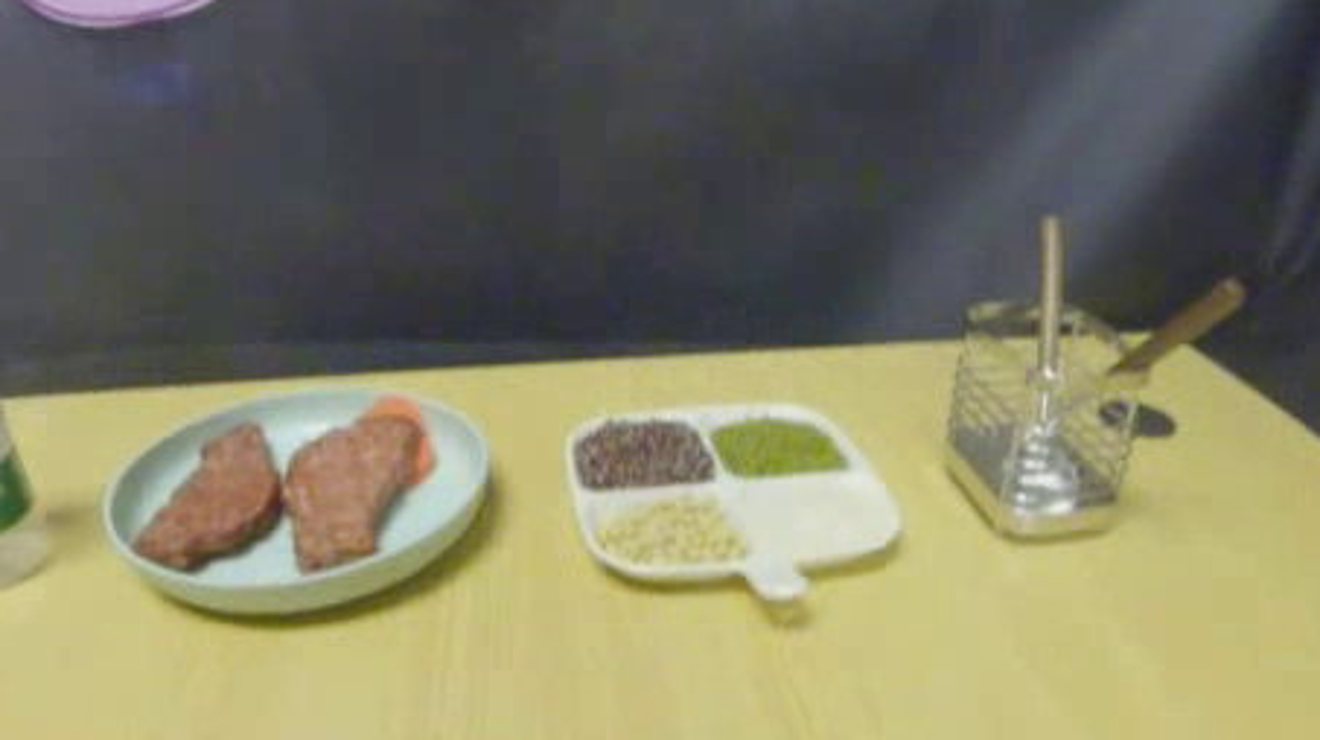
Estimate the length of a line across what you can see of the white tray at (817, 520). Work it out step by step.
True size: about 16.8 cm
Edges: (575, 502), (896, 502)
Size in the image = 896 - 575 = 321 px
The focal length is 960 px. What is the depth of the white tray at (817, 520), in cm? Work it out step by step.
Distance = focal length * true size / size in the image = 960 * 16.8 / 321 = 50.2 cm
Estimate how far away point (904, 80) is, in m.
0.650
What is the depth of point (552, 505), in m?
0.514
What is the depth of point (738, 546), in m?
0.446
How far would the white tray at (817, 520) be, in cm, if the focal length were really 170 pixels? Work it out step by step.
Distance = focal length * true size / size in the image = 170 * 16.8 / 321 = 8.9 cm
